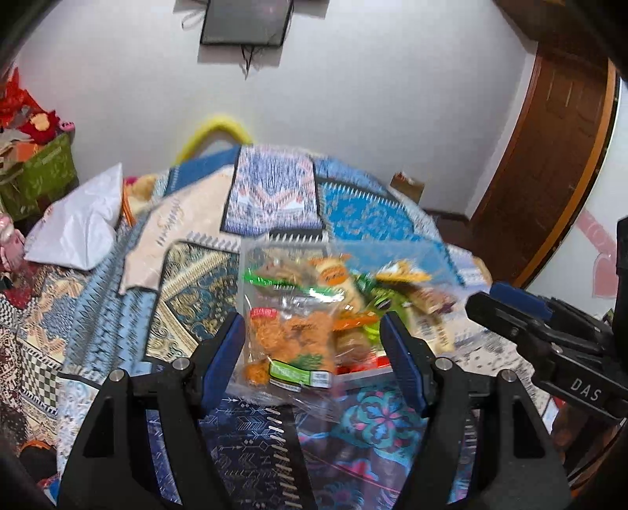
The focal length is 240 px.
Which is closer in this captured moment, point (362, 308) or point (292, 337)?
point (292, 337)

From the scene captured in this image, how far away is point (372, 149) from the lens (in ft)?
4.503

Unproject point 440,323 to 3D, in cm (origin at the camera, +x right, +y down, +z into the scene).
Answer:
(15.5, 8.6, 25.8)

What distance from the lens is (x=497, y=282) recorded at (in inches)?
6.06

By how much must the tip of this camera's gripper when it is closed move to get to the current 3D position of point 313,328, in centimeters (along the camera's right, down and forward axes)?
(0.0, 2.1, 4.3)

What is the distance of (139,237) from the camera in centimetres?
33.6

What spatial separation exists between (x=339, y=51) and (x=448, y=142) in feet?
3.312

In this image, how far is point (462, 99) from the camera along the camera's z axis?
118.0 cm

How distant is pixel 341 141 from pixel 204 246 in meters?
1.210

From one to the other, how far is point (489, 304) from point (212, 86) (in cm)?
132.3

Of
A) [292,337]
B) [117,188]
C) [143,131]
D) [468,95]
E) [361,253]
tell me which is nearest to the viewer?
[292,337]

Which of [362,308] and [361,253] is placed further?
[361,253]

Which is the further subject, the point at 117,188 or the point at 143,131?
the point at 143,131

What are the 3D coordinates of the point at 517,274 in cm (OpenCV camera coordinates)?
(161.3, 16.2, 141.1)

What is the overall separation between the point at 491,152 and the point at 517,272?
3.398 ft

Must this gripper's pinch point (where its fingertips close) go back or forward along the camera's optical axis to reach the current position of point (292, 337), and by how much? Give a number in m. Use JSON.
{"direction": "forward", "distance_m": 0.034}

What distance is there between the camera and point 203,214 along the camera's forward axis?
364 mm

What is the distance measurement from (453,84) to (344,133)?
874 mm

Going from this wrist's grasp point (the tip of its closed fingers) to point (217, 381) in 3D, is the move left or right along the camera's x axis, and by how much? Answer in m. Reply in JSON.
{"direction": "left", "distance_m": 0.035}

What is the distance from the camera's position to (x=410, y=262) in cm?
29.7

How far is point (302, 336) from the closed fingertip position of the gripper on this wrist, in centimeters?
4.4

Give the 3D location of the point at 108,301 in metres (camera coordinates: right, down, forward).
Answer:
(-0.296, 0.069, 0.248)

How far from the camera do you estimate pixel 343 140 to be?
1300 millimetres

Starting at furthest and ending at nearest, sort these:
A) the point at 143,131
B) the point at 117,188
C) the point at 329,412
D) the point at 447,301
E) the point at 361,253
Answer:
the point at 143,131, the point at 117,188, the point at 361,253, the point at 447,301, the point at 329,412

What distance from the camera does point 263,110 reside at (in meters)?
1.076

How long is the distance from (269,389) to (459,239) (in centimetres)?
206.4

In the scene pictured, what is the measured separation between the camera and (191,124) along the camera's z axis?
3.320 ft
